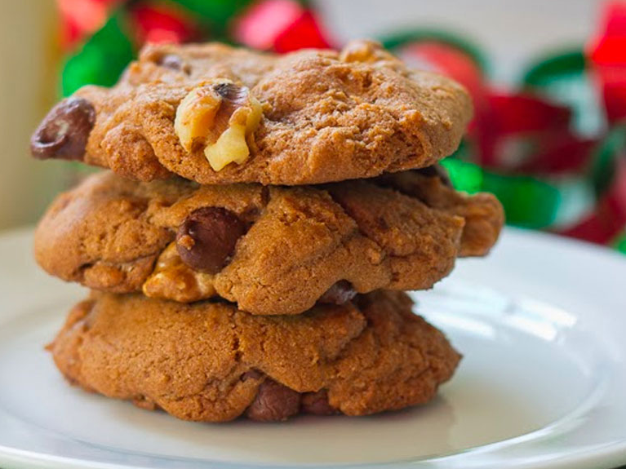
- the cookie at 264,240 major axis length: 75 mm
- the walnut piece at 218,122 width estimate: 13 mm
- the bottom cookie at 255,356 overall length: 67 mm
- the top cookie at 260,117 len: 69 mm
- direct distance the top cookie at 260,117–the walnut piece at 218,122: 7 mm
